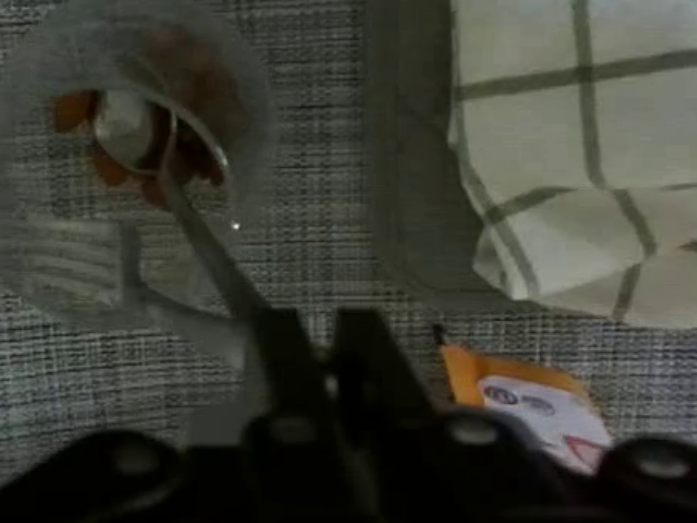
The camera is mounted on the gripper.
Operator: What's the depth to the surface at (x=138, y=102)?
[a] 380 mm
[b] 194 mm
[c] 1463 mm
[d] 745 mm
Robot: a
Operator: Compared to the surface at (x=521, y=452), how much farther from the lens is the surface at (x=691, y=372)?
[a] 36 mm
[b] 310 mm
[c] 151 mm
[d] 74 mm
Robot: b
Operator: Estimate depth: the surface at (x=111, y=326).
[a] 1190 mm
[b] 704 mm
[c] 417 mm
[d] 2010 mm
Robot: c
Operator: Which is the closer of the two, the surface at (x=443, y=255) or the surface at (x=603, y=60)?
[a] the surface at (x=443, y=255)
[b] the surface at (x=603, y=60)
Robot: b
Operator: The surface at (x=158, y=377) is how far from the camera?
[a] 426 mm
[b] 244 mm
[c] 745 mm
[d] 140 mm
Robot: a
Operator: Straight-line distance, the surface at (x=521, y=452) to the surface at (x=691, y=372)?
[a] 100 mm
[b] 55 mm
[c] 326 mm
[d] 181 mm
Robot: c
